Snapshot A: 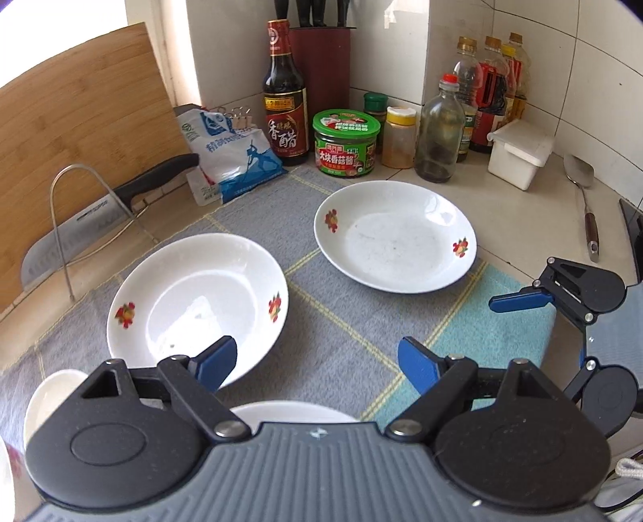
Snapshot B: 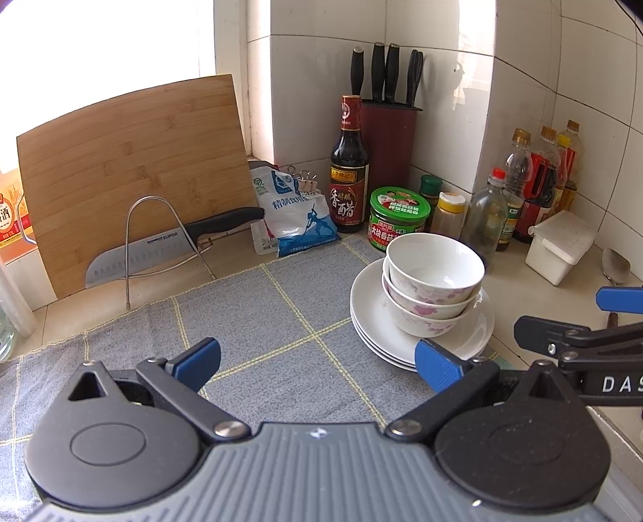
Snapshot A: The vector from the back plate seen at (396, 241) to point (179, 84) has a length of 45.2 cm.
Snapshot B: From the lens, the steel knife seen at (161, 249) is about 39.6 cm away.
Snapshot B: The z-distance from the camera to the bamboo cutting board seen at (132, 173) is 35.1 cm.
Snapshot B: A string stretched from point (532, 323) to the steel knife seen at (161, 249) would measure 43.9 cm.
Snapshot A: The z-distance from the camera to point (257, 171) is 41.5 cm.
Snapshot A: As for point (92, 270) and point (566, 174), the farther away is point (566, 174).
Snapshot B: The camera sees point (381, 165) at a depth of 51.6 cm.
